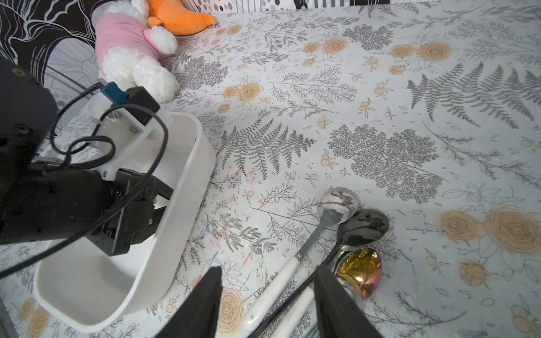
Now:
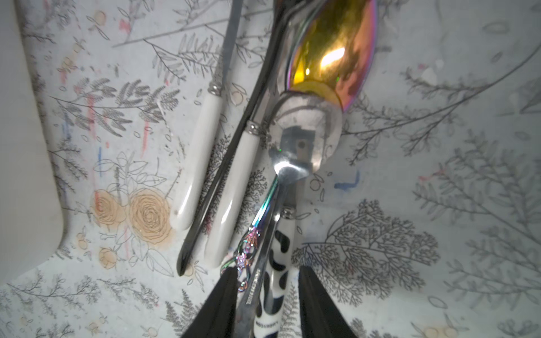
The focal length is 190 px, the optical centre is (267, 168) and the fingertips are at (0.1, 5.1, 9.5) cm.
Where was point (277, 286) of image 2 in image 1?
out of view
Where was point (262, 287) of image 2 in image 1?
out of view
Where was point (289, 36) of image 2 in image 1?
[341, 252]
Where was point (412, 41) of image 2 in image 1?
[401, 278]
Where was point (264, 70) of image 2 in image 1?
[326, 260]
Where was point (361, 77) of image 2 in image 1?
[373, 287]
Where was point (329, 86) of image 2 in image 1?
[357, 282]
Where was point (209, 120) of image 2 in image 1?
[290, 272]
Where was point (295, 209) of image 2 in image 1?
out of view
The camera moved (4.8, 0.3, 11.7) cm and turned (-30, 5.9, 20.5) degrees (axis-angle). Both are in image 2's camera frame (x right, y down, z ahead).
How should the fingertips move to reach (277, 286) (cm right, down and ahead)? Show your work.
Match in image 1: out of view, so can't triangulate
Depth: about 10.6 cm
Right of the camera: about 0.5 cm
Down from the camera: about 6.1 cm
From the fingertips = (right, down, depth) - fingertips = (0.5, 6.1, 10.6) - (0.1, 5.1, 9.5) = (0.4, 1.0, 1.1) cm
Between the fingers? maybe
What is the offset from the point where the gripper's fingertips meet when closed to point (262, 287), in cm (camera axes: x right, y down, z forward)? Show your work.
Match in image 1: out of view, so can't triangulate
Depth: about 11.2 cm
Right of the camera: about -0.3 cm
Down from the camera: about 6.5 cm
From the fingertips = (right, down, depth) - fingertips = (-0.3, 6.5, 11.2) - (0.1, 5.1, 9.5) = (-0.4, 1.4, 1.7) cm
Between the fingers? no
